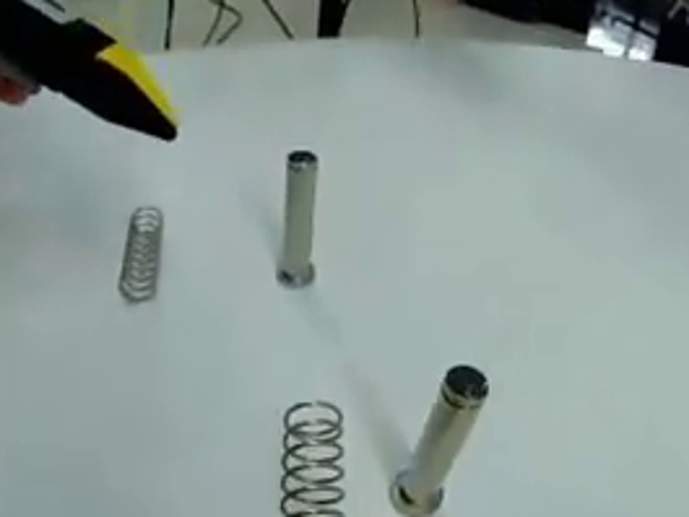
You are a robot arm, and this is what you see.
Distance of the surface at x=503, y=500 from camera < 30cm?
Yes.

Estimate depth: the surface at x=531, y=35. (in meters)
3.875m.

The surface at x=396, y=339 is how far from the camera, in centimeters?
21.9cm.

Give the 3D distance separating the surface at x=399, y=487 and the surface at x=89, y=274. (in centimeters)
16.3cm.

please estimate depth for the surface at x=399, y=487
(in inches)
6.5in.

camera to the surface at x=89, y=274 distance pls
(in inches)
9.1in.

